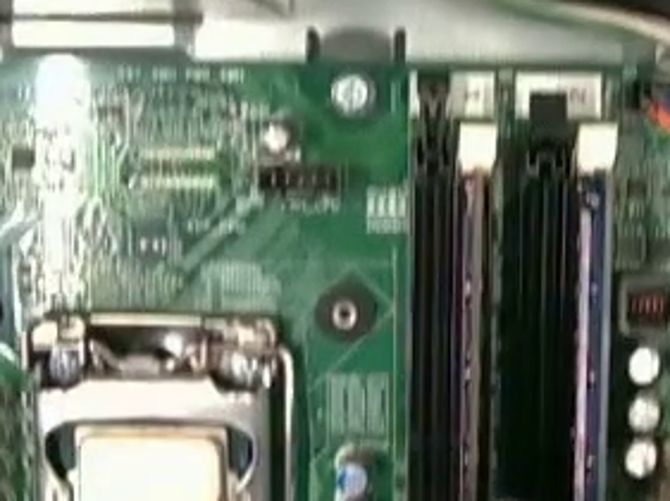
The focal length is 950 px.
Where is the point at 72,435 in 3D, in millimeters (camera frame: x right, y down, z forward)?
(-51, 36, 194)

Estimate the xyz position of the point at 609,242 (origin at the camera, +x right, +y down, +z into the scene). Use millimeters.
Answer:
(48, -1, 163)

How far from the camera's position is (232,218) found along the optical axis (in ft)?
0.621

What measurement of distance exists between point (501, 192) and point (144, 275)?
0.073 metres

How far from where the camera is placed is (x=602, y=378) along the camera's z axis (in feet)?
0.545

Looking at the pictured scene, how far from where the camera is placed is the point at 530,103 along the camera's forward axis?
168 mm

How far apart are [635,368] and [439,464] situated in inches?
1.66

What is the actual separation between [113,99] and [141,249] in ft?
0.099

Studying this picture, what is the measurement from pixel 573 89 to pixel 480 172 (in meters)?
0.025

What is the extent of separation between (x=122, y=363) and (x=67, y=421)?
0.016 m

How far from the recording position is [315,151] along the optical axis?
0.186m

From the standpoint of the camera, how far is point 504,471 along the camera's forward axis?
18.2cm

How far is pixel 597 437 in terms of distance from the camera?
0.169 metres

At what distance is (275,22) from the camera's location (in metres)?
0.191

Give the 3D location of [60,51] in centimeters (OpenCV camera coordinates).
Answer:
(-5.5, -4.0, 19.2)

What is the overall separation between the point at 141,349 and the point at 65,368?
0.015m

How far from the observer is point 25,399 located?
0.648 ft

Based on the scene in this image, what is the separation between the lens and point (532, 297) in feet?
0.571
